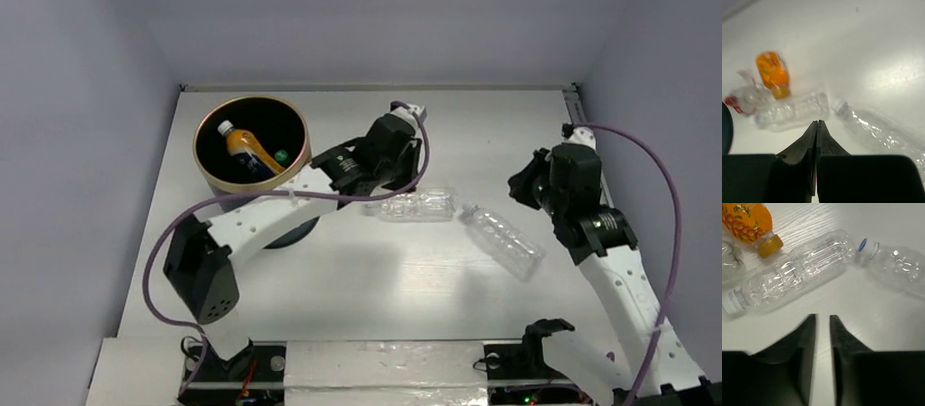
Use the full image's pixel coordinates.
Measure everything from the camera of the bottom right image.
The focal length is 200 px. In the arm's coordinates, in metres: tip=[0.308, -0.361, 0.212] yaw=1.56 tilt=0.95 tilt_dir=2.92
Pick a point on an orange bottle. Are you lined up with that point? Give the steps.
Orange bottle: pixel (737, 209)
Spot straight below the gripper: (794, 309)
Offset right in the picture ≈ -0.080 m
Offset up in the picture ≈ 0.133 m
Picture right, in the arm's axes = (cos(yaw), sin(yaw)) = (cos(1.56), sin(1.56)) = (0.011, 1.000)
Picture up, in the arm's axes = (-sin(yaw), cos(yaw)) = (-1.000, 0.011)
Move = offset right · picture right + offset up · picture up = -0.080 · (0.011, 1.000) + 0.133 · (-1.000, 0.011) = (-0.134, -0.079) m
Target = tip + move = (0.308, -0.361) + (-0.134, -0.079) = (0.174, -0.440) m
Distance to move = √((-0.134)² + (-0.079)²) = 0.156 m
Lined up (within 0.02 m)? 0.156 ≥ 0.02, so no
